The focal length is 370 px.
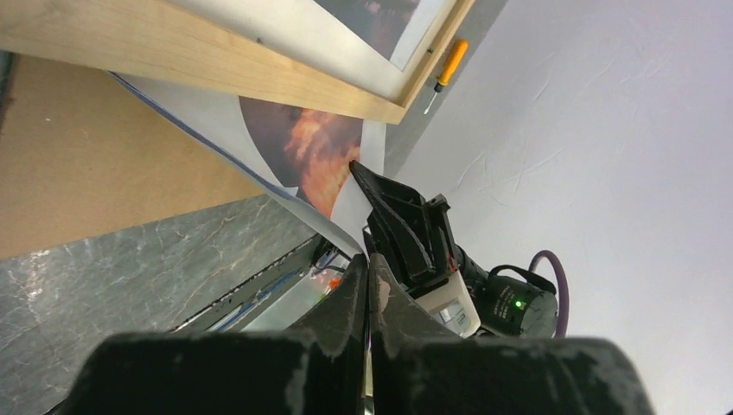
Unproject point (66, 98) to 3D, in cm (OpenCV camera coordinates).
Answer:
(-9.4, -3.4, 11.4)

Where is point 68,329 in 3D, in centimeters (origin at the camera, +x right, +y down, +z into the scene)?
(-15.3, 6.1, 18.7)

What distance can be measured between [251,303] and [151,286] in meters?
0.230

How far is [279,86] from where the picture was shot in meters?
0.171

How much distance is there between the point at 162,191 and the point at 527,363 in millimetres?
186

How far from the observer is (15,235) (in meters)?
0.128

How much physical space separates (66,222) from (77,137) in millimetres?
39

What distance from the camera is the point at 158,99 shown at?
0.141 meters

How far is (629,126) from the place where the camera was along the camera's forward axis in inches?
29.79

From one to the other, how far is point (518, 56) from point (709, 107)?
0.368 metres

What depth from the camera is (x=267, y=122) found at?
0.704ft

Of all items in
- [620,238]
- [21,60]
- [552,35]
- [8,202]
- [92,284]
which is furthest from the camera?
[620,238]

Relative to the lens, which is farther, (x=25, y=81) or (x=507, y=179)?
(x=507, y=179)

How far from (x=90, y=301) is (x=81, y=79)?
125 millimetres

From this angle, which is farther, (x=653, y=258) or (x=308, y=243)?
(x=653, y=258)

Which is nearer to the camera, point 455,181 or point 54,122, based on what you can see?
point 54,122

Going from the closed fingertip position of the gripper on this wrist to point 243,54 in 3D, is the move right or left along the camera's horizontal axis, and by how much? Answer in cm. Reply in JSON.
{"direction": "left", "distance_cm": 4.6}

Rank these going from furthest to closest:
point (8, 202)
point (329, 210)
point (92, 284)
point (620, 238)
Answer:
point (620, 238)
point (329, 210)
point (92, 284)
point (8, 202)

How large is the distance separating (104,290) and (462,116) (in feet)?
2.564

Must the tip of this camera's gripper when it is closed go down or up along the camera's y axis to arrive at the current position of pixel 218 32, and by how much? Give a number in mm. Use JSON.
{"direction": "up", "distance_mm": 77}

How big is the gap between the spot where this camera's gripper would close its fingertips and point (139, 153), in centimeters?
10.2

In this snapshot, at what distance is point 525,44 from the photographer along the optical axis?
2.543ft

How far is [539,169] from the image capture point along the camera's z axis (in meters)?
0.828

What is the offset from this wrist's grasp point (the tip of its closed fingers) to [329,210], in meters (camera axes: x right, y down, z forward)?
(-0.033, -0.017, 0.161)

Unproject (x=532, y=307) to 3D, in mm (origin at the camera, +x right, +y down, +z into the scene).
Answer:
(137, 85, 319)

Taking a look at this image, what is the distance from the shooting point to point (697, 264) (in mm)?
772

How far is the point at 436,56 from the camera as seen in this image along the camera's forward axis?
0.416 m
